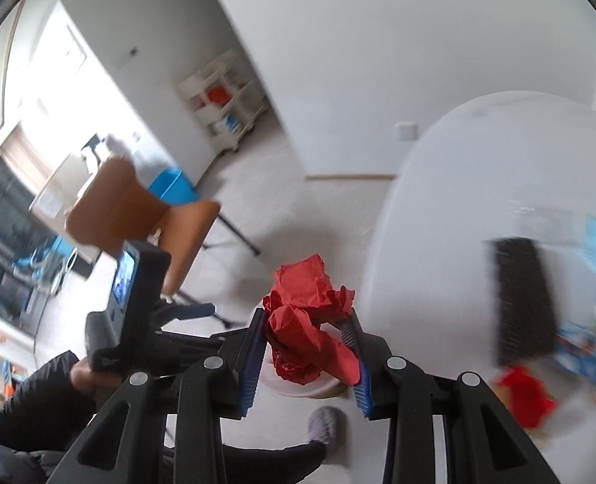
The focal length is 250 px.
Of point (366,131) and point (225,70), the one farther from the camera is point (225,70).
Of point (434,398) and point (139,265), the one farther from the camera is point (139,265).
Of point (326,135) and point (268,123), the one farther from the camera is point (268,123).
Along the camera's viewing axis, point (367,185) is 1.38 m out.
